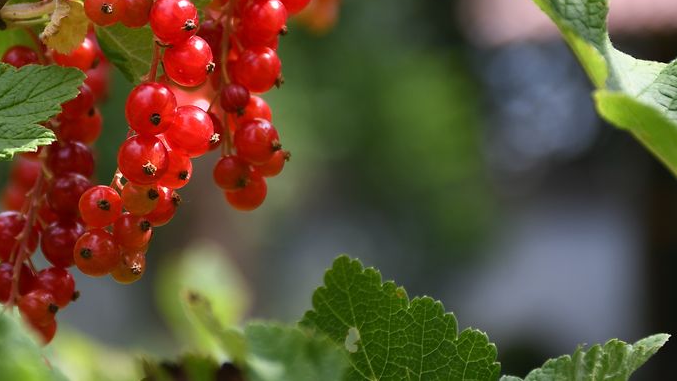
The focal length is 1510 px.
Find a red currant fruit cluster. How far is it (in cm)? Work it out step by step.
Location: (46, 198)
Endpoints: (25, 321), (88, 36)
Apparent span = √((88 − 25)² + (321 − 36)²) = 292 px
Physical span ≈ 5.5 cm
Distance = focal length × physical span ÷ apparent span = 1510 × 5.5 ÷ 292 = 28.4 cm
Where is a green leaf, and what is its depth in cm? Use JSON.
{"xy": [4, 108], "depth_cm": 26.0}
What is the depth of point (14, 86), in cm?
26.3
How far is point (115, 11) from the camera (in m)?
0.26
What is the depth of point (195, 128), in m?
0.26
